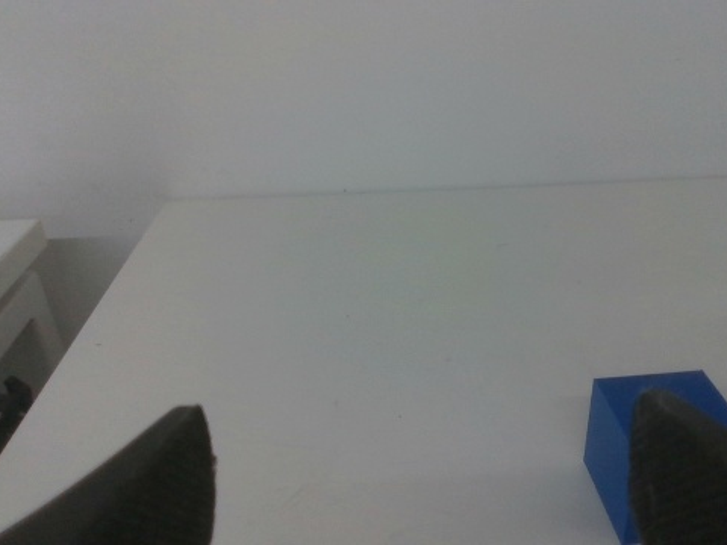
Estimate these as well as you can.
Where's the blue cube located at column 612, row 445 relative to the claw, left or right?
Should be right.
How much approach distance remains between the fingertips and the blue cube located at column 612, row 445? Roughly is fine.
Close to 15 cm.
